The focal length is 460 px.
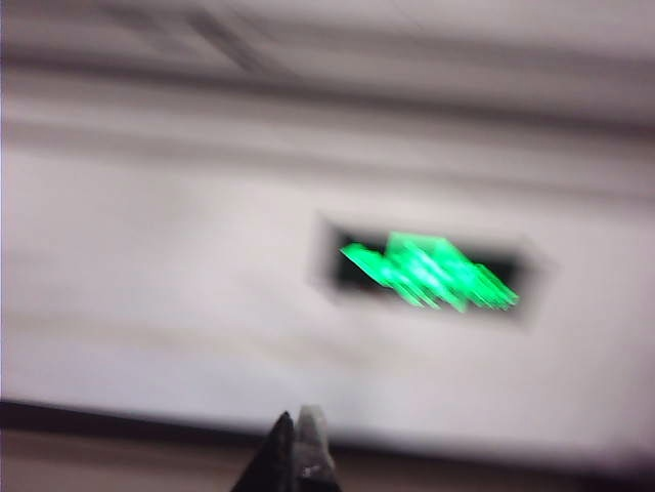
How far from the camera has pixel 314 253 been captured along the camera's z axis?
2.101 feet

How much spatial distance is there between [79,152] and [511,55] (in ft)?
1.659

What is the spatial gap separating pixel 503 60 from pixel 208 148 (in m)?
0.342

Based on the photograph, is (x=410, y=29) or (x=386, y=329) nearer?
(x=410, y=29)

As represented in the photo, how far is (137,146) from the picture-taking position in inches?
22.57

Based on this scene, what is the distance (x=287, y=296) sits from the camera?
680 mm

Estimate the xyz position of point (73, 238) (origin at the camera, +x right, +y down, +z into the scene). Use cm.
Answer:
(-35.9, -0.8, 64.6)

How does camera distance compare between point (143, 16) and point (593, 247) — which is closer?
point (143, 16)

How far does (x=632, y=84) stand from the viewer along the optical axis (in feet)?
1.442

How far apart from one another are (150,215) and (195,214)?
0.200ft

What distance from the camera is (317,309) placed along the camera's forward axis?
689 mm

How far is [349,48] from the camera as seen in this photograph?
17.00 inches

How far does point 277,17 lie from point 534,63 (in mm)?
237

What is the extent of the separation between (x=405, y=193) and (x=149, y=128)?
321 mm

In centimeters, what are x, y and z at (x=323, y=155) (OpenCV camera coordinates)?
(-1.2, -10.9, 56.7)

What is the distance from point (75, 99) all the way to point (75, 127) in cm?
3.6

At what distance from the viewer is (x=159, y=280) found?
0.676m

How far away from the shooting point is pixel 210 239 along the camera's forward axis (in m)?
0.636

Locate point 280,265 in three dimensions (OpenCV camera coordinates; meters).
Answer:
(-0.074, 0.030, 0.654)

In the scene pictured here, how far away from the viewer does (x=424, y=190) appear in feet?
1.922

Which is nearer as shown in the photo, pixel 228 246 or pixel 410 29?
pixel 410 29
